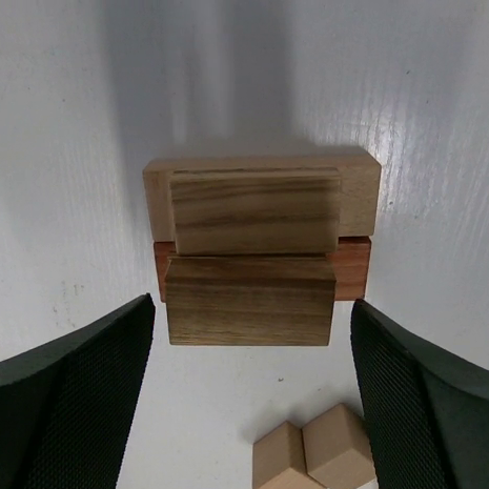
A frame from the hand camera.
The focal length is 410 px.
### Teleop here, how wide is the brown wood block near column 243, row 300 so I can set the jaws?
1.3 inches, roughly.

